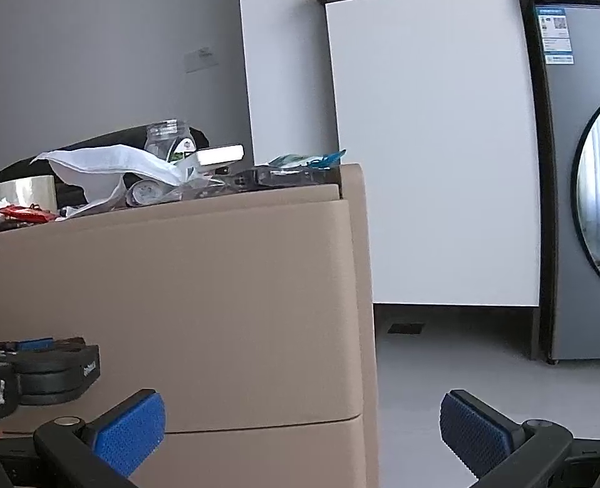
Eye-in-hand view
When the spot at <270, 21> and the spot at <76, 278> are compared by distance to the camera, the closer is the spot at <76, 278>.
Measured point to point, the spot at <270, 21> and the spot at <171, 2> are 848 millimeters apart.
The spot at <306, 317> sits 300 millimeters from the camera.
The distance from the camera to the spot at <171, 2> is 1736 millimeters.
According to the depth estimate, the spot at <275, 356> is 303 millimeters from the camera.
